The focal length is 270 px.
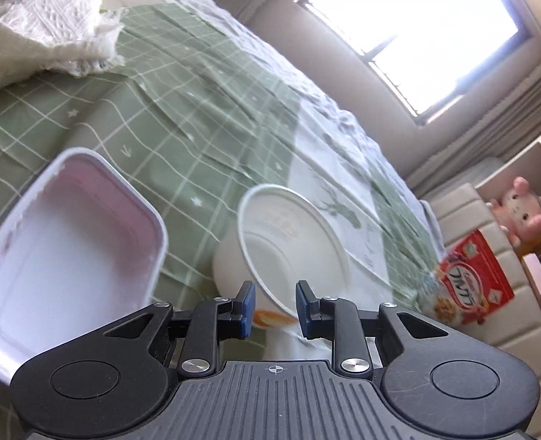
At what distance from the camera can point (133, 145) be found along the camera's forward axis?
26.7 centimetres

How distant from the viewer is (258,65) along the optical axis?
2.411 feet

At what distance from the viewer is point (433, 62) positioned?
1570 millimetres

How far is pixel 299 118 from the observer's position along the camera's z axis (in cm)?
68.3

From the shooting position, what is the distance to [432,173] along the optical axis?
73.84 inches

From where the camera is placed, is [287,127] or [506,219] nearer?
[287,127]

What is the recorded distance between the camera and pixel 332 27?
1.588 meters

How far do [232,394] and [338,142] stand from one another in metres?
0.801

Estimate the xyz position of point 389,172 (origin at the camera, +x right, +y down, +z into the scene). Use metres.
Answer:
(0.545, -0.217, 1.144)

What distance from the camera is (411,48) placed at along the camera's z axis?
61.59 inches

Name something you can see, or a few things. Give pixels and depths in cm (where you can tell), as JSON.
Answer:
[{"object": "white paper bowl", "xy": [289, 250], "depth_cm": 29.4}, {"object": "pink plush toy", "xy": [520, 207]}, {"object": "white rectangular plastic tray", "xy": [68, 258], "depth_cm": 16.4}, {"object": "padded headboard", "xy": [491, 236], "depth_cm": 88.5}]

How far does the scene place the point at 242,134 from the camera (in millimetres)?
442

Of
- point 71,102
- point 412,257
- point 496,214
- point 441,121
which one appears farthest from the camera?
point 441,121

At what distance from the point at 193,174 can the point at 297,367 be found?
289mm

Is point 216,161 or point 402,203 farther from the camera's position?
point 402,203

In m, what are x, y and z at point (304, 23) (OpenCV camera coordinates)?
(0.242, -1.434, 1.585)

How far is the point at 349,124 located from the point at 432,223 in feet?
2.149

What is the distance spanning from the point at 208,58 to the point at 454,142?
2010 millimetres
